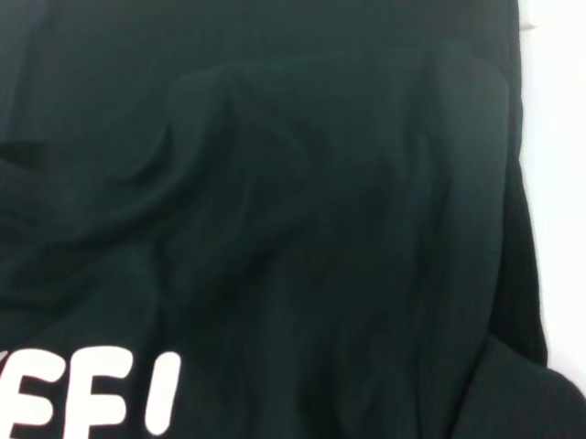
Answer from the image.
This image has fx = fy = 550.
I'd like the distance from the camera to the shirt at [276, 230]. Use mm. The shirt at [276, 230] sits about 276 mm away.
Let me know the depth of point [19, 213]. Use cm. The camera is 35.6 cm from point [19, 213].
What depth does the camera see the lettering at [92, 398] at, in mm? Approximately 265 mm.
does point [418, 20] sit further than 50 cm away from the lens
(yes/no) No.
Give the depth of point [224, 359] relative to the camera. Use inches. Roughly 9.9 in.
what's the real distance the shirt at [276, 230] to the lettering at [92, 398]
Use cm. My estimate is 11.8 cm.
